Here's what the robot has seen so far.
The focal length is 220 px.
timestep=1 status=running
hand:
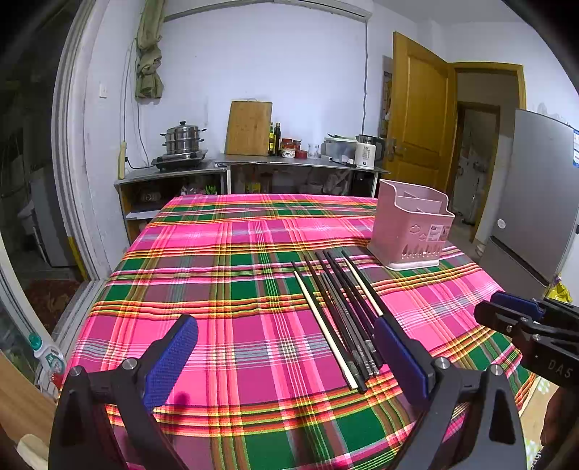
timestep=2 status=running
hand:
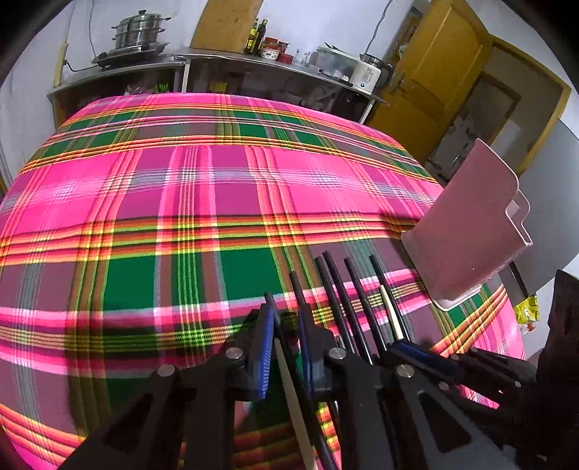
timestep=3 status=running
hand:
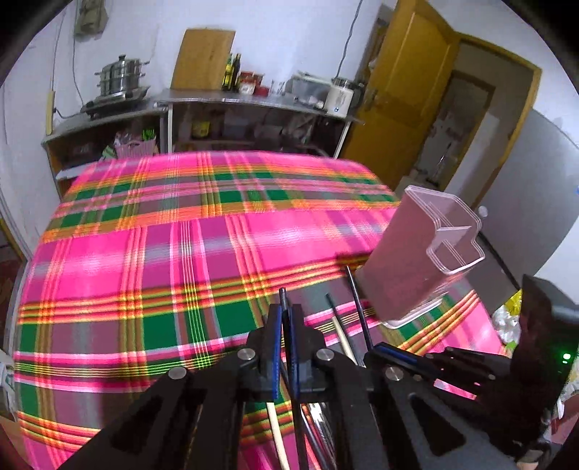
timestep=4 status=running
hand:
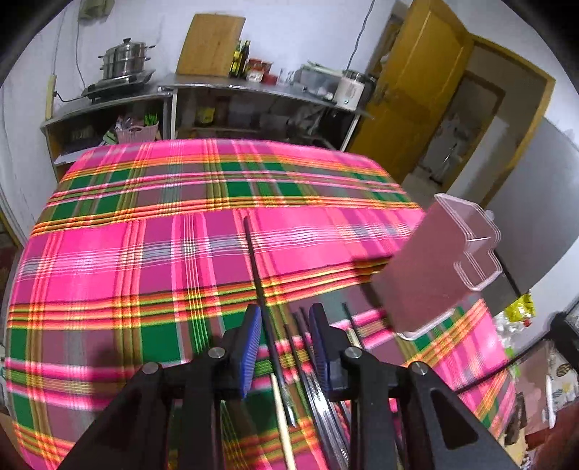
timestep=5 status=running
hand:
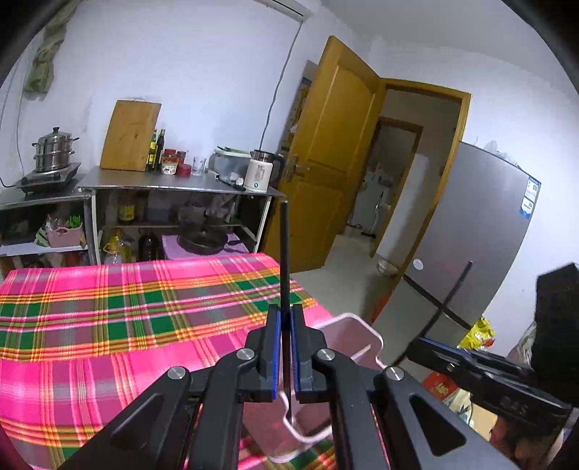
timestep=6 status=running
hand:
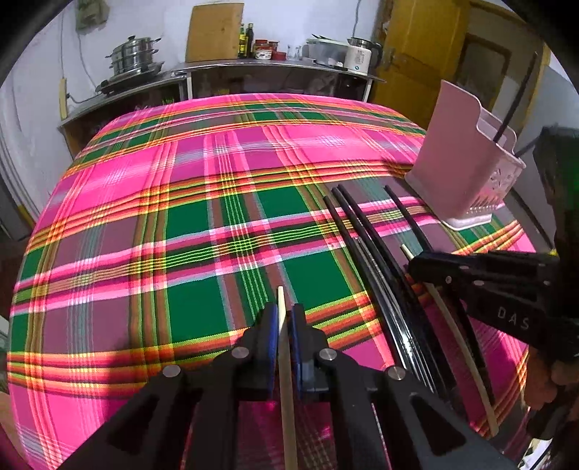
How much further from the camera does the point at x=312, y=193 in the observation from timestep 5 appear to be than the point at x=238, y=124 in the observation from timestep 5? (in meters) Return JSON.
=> {"result_m": 0.27}
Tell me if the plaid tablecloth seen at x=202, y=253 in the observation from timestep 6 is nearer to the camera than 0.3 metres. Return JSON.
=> {"result": true}
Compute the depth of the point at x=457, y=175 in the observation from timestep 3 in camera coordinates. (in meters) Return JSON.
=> {"result_m": 2.16}
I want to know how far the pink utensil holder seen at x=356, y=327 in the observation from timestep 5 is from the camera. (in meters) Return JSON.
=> {"result_m": 0.26}
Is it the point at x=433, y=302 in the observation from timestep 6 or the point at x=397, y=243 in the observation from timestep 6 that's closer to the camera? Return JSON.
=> {"result": "point at x=433, y=302 in the observation from timestep 6"}
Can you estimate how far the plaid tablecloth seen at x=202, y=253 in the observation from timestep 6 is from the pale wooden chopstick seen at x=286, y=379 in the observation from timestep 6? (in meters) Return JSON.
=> {"result_m": 0.10}
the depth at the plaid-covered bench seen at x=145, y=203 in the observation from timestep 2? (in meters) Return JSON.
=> {"result_m": 0.14}
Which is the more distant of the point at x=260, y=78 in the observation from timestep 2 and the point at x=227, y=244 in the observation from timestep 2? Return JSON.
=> {"result": "point at x=260, y=78 in the observation from timestep 2"}
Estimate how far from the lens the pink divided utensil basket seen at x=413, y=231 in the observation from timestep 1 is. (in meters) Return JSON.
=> {"result_m": 0.33}
